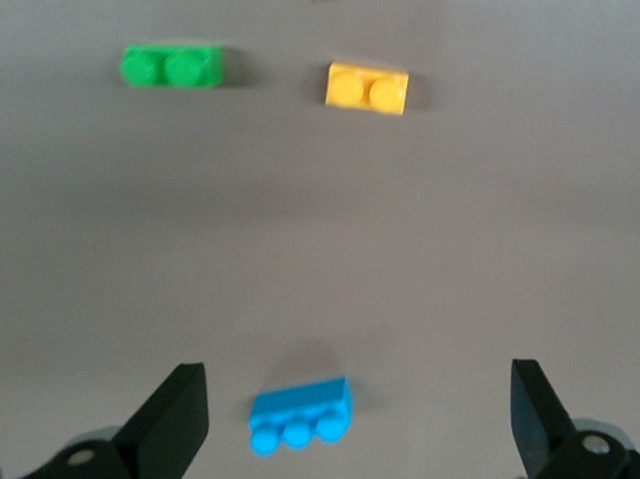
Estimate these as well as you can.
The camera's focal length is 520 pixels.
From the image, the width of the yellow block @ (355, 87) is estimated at 3 centimetres.
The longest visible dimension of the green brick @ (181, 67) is 7 centimetres.
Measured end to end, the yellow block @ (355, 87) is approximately 6 centimetres.
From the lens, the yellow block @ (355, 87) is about 40 centimetres away.
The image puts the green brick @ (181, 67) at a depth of 38 centimetres.
